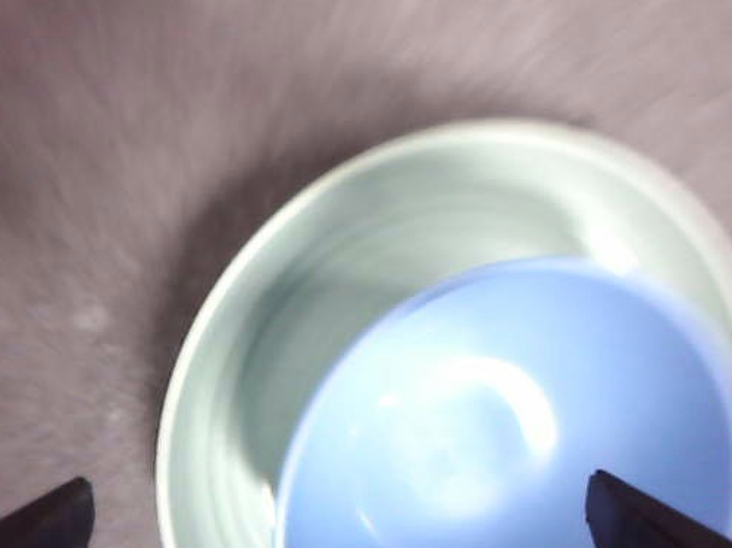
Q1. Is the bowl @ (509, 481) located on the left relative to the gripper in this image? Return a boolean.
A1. false

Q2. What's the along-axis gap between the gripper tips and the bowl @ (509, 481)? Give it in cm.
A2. The remaining forward travel before the fingers are even with the bowl @ (509, 481) is 9.5cm.

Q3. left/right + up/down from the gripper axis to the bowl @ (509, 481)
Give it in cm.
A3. To center the bowl @ (509, 481) on the tool axis, the gripper moves 5.7cm right and 5.9cm down.

